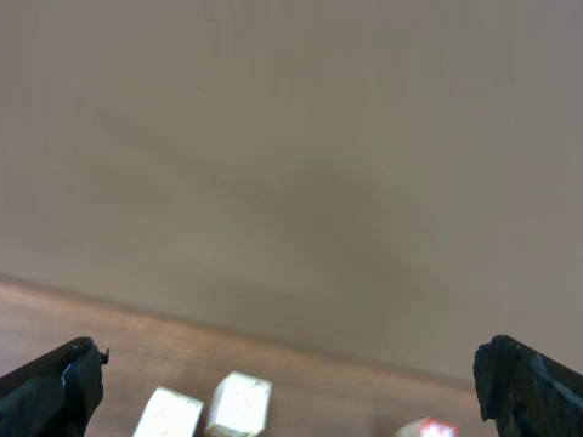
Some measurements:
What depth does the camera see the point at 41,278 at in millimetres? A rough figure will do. 269
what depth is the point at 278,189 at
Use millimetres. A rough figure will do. 195
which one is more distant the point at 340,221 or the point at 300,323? point at 300,323
